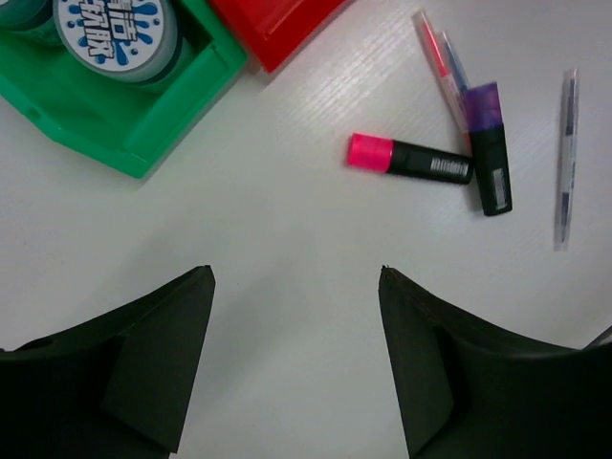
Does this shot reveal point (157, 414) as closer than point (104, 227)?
Yes

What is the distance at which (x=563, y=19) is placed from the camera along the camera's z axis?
0.300 metres

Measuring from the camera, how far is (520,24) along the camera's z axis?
29.9 centimetres

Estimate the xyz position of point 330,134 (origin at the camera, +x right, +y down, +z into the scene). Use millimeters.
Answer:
(17, -78, 304)

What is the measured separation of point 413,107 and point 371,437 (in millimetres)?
309

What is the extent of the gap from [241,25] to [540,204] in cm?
28.5

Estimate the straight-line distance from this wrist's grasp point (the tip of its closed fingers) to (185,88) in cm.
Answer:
17.0

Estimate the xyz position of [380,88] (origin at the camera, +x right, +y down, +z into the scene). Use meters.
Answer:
(0.057, -0.114, 0.300)

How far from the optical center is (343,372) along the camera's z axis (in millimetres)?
347

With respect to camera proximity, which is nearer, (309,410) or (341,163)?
(341,163)

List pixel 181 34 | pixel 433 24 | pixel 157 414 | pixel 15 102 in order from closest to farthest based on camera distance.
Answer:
pixel 157 414
pixel 15 102
pixel 181 34
pixel 433 24

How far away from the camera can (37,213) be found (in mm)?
300

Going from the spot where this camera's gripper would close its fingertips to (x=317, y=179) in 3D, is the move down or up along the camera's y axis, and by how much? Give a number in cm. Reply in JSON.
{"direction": "up", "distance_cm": 6.0}

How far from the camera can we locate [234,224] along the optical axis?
313 millimetres

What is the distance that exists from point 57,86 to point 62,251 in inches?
5.12

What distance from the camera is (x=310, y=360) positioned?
0.342 m

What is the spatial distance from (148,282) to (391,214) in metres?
0.215

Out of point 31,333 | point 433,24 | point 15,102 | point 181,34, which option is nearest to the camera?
point 15,102

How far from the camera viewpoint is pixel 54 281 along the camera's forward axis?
1.020 feet

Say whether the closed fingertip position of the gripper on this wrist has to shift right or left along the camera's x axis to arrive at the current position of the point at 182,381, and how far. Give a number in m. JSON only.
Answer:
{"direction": "left", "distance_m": 0.033}

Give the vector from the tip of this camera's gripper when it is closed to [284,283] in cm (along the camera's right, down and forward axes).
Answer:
(-1.5, 2.8, 17.6)

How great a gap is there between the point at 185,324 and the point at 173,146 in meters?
0.214

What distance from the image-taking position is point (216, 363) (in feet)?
1.101

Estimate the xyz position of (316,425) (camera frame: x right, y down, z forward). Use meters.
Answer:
(0.006, 0.186, 0.355)

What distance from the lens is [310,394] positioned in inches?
13.73

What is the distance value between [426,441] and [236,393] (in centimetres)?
28.7
